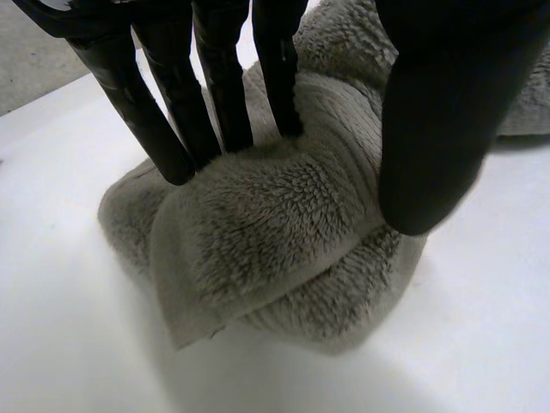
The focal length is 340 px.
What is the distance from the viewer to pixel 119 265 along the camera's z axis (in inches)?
6.61

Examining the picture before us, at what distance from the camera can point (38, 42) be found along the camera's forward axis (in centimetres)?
45.0
